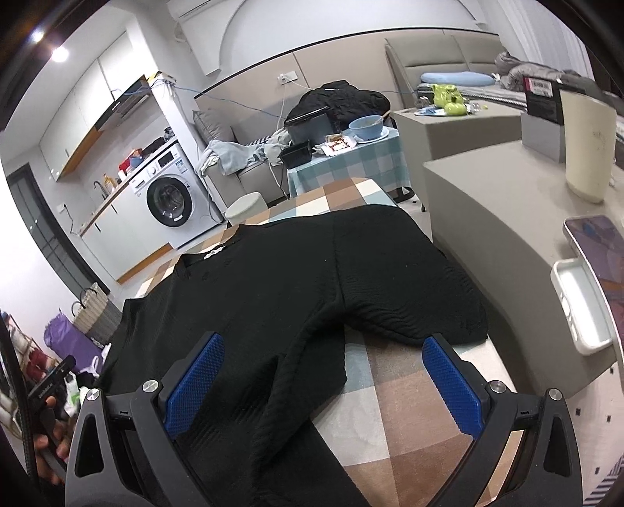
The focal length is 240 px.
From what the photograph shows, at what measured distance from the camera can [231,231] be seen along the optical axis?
55.3cm

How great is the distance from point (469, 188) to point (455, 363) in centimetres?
25.9

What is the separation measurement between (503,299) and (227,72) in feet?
9.927

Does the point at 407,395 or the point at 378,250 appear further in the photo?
the point at 378,250

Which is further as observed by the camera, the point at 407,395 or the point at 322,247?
the point at 322,247

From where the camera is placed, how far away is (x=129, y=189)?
6.163 ft

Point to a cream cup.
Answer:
(588,148)

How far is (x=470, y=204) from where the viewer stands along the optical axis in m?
0.250

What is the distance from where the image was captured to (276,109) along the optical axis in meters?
2.192

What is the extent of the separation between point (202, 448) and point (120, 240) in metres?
3.198

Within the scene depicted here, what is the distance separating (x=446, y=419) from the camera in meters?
0.132

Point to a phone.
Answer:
(596, 242)

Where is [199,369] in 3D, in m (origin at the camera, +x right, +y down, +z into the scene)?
(-0.050, 0.041, 0.082)

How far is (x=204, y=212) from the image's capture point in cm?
216.0

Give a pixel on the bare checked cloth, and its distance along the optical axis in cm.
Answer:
[401, 397], 16.0 cm

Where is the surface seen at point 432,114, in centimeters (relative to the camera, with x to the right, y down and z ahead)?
(37.4, -52.0, 62.0)

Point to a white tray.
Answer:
(581, 307)

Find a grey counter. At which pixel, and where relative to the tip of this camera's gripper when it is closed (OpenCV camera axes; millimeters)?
[499, 194], offset (212, -125, 90)

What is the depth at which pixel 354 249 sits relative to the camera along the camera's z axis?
1.028 feet

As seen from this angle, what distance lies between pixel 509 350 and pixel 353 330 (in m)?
0.233

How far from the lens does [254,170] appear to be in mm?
1752

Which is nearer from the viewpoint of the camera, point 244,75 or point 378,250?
point 378,250
